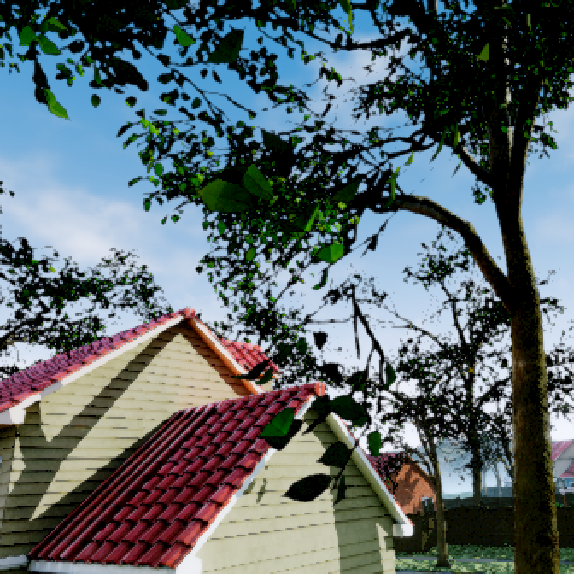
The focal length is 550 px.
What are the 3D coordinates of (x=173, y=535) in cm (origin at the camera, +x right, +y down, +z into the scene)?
(-190, 439, 1007)

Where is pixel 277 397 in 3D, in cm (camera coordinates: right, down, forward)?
(-12, 265, 1328)

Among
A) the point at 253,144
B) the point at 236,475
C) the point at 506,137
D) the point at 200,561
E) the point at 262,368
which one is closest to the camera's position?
the point at 262,368

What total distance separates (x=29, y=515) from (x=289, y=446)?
19.4 feet

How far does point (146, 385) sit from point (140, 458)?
2164 millimetres

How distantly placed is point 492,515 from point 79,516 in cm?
2974

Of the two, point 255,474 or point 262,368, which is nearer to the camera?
point 262,368

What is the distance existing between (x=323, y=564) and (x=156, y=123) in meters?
10.5

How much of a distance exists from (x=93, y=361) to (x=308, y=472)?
6.17 m

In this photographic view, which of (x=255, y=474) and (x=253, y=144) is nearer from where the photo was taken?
(x=253, y=144)

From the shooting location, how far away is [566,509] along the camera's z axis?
102ft

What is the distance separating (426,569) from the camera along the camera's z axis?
29.0 m

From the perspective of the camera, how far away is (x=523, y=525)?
43.3 ft

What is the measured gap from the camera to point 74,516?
13.3m

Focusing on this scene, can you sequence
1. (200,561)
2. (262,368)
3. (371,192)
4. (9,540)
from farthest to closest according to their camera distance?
(9,540)
(200,561)
(262,368)
(371,192)

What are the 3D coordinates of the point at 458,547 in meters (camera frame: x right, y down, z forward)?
(11.33, 17.06, 34.14)

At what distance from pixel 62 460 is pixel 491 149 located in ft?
48.8

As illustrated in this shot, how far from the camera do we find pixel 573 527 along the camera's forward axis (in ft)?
100

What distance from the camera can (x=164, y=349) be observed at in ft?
53.8

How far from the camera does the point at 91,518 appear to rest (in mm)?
12561

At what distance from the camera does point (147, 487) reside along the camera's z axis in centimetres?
1243

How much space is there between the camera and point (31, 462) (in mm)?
13347

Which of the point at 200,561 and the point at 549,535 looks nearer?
the point at 200,561
